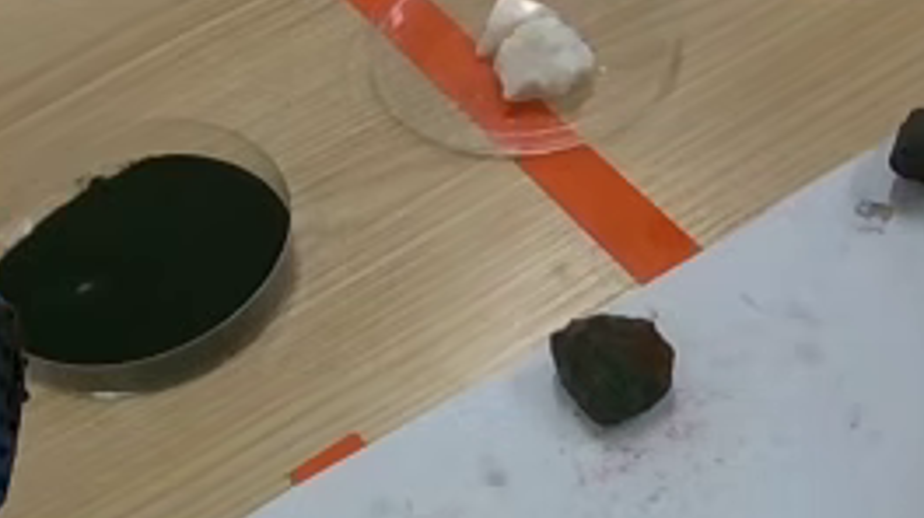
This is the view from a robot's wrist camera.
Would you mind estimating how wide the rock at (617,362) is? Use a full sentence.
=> The rock at (617,362) is roughly 2.5 centimeters across.
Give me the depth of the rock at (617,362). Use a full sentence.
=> The rock at (617,362) appears at a camera distance of 32.1 centimeters.
